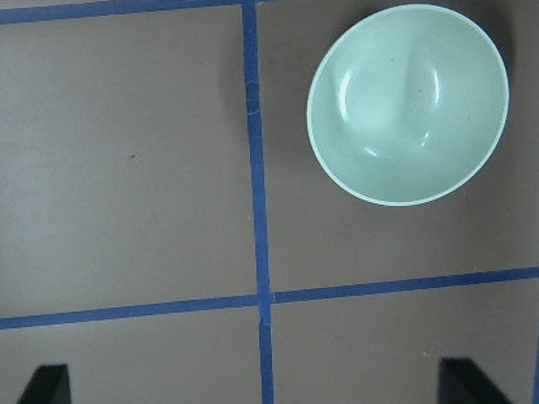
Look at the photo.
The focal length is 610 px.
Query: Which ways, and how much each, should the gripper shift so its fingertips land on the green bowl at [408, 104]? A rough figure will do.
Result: Right by 137 mm, up by 63 mm and forward by 298 mm.
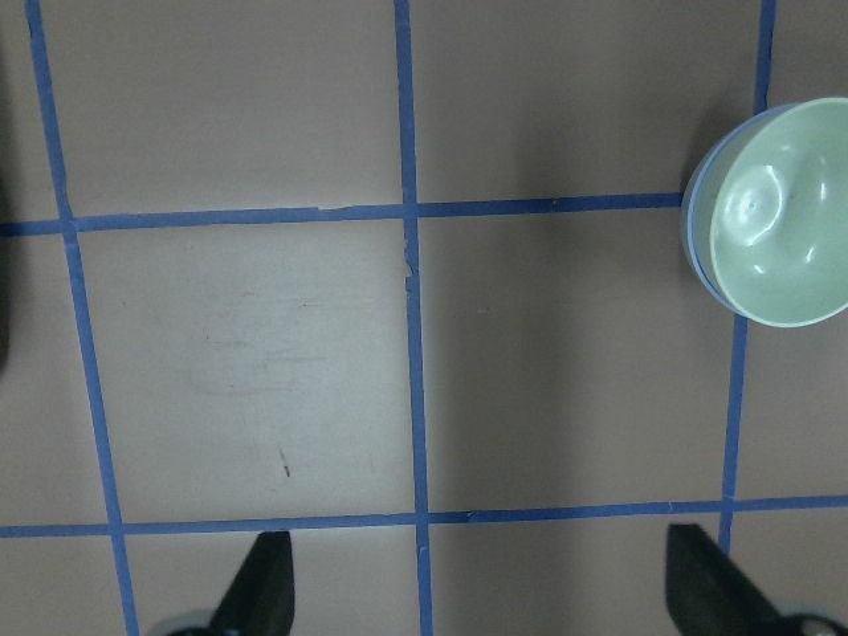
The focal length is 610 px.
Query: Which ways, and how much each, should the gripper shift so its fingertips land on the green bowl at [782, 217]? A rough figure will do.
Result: Right by 231 mm, up by 98 mm and forward by 279 mm.
